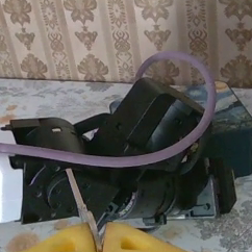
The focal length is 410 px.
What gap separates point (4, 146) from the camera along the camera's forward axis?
0.289m

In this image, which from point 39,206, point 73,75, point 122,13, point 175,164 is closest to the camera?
point 39,206

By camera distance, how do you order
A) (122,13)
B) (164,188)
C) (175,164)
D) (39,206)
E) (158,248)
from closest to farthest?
(158,248) → (39,206) → (175,164) → (164,188) → (122,13)

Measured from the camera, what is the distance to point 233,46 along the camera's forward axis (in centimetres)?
69.6

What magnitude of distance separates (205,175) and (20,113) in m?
0.450

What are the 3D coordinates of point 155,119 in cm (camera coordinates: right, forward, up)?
(2.3, 32.9, 0.6)

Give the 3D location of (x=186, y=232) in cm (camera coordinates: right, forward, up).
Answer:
(7.0, 49.4, -12.4)

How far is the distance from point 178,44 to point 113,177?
0.454 metres

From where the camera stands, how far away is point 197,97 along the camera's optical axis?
0.576 metres

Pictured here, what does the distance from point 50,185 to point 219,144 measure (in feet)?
0.885

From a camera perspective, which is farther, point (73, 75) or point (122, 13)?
point (73, 75)

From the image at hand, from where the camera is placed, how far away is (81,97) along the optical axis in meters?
0.777

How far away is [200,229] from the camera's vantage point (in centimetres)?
49.4

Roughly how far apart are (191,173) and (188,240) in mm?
110

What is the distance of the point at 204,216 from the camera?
1.428 ft

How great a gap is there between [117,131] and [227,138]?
20.9 centimetres

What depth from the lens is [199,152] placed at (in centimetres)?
35.6

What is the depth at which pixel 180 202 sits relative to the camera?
405 mm

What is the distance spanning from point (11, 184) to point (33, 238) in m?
0.252

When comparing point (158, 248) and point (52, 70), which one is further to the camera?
point (52, 70)

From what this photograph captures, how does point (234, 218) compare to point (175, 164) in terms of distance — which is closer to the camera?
point (175, 164)

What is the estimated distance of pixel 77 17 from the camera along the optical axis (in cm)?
75.7

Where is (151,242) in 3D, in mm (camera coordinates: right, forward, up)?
(5, 85, -23)
